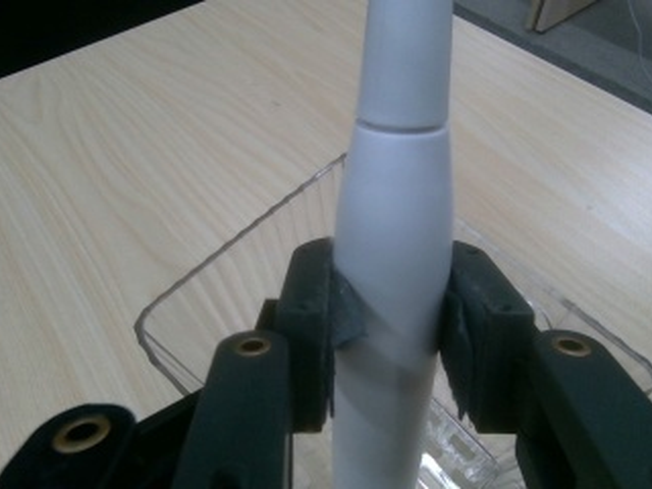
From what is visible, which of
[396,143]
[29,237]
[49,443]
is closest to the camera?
[49,443]

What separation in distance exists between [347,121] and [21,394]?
26.3 cm

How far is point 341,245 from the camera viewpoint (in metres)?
0.090

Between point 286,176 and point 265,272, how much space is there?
117 millimetres

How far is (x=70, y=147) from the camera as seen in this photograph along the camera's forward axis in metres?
0.331

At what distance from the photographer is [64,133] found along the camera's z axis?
34.1 centimetres

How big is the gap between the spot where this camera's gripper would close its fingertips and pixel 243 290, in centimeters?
11.8

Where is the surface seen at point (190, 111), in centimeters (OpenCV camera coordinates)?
(-10.6, -10.5, 35.0)

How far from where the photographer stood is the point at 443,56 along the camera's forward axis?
0.254ft

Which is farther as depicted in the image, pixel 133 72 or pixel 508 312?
pixel 133 72

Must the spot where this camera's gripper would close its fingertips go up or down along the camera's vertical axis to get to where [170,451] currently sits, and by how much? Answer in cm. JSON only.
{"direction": "down", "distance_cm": 2.2}

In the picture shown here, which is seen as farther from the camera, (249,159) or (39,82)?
(39,82)

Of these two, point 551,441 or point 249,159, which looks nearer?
point 551,441

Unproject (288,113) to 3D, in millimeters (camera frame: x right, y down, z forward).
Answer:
(-29, -102, 344)

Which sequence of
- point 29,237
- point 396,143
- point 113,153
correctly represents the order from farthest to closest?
point 113,153, point 29,237, point 396,143

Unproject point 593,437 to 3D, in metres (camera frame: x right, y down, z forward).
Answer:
(0.032, 0.023, 0.051)

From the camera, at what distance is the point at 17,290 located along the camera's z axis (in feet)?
0.855

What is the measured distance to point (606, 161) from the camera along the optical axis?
0.301 metres

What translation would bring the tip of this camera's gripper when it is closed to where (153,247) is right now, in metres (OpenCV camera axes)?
(-0.117, -0.007, 0.160)

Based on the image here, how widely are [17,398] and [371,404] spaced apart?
211 mm

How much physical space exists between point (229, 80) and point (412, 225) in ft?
1.089

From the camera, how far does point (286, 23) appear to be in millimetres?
420

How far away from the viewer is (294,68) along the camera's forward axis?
0.378 meters

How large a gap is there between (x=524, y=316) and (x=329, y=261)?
40 millimetres

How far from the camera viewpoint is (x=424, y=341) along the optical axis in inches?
3.66

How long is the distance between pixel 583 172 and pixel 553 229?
0.197ft

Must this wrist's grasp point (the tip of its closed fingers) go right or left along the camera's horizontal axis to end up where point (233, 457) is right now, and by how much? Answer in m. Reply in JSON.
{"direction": "left", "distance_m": 0.024}
